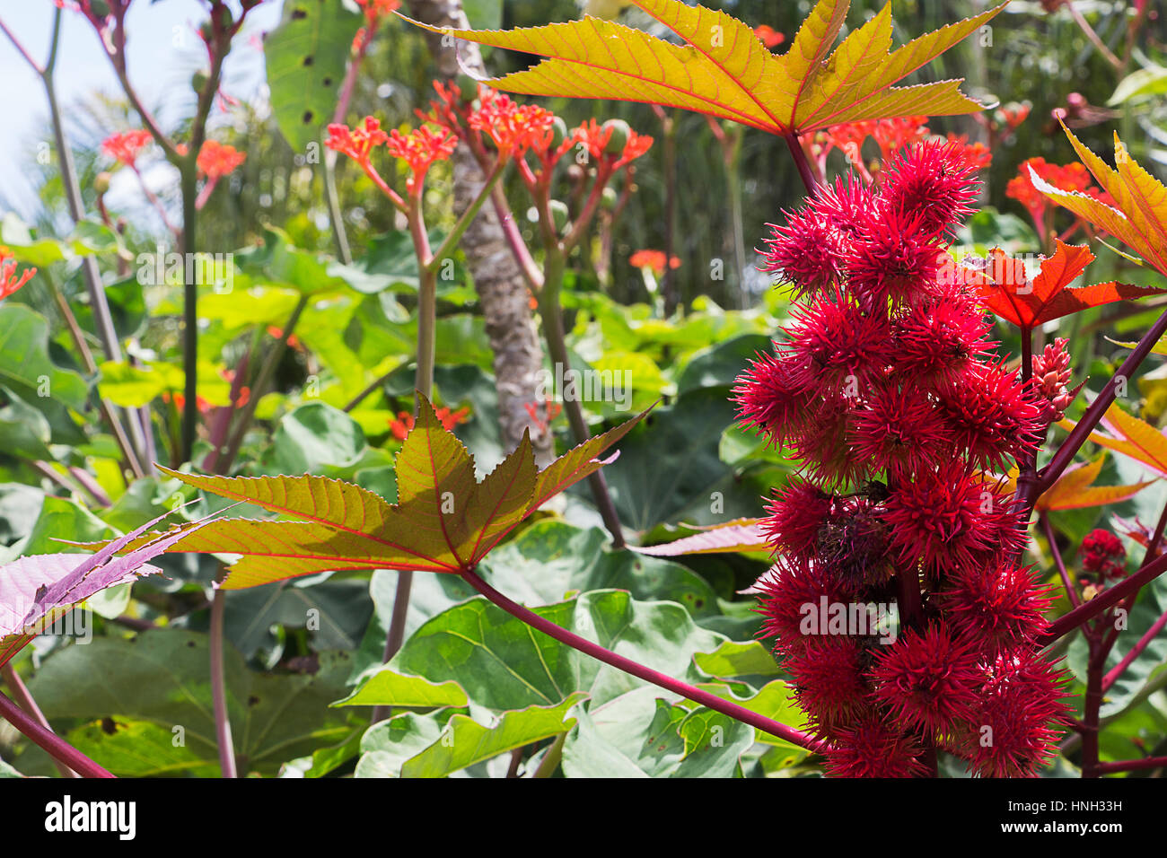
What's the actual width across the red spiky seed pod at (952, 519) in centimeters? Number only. 3.5
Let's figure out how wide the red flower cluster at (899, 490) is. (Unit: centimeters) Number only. 6.8
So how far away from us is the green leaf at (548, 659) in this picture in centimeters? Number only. 48.0
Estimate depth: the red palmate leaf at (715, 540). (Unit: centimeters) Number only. 38.7
